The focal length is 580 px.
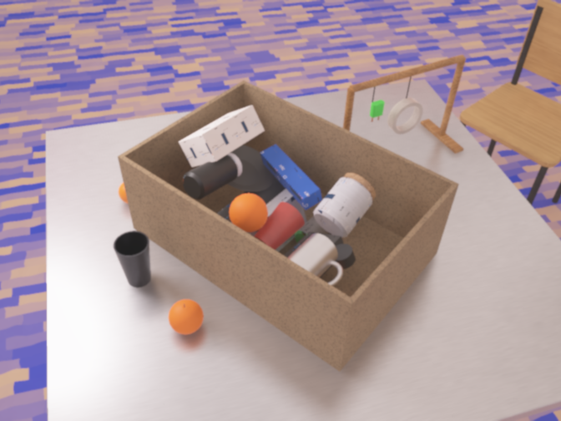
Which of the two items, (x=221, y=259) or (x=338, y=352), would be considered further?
(x=221, y=259)

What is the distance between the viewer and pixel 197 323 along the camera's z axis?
1.153 m

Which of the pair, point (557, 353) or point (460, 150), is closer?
point (557, 353)

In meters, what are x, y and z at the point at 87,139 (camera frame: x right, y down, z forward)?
(-0.538, -0.199, 1.630)

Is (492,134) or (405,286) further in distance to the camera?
(492,134)

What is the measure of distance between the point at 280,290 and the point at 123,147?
74.2cm

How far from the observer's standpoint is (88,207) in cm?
143.6

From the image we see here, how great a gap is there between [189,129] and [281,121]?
0.231 m

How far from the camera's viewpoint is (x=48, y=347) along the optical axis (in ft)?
3.790

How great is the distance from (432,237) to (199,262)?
1.650ft

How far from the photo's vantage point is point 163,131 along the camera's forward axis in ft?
4.269

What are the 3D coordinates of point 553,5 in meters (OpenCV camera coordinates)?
(1.089, -0.819, 2.282)

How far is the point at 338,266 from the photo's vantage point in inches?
44.53

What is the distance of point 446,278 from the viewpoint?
4.263 feet

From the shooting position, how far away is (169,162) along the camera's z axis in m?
1.364

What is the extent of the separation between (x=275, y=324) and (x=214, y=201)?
40.1 cm

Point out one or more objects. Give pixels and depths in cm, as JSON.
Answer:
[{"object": "box", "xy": [291, 177], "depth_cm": 131.6}, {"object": "cup", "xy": [135, 263], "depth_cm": 119.7}, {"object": "jar", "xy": [211, 176], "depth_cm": 123.1}]

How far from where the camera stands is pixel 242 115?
1306 mm
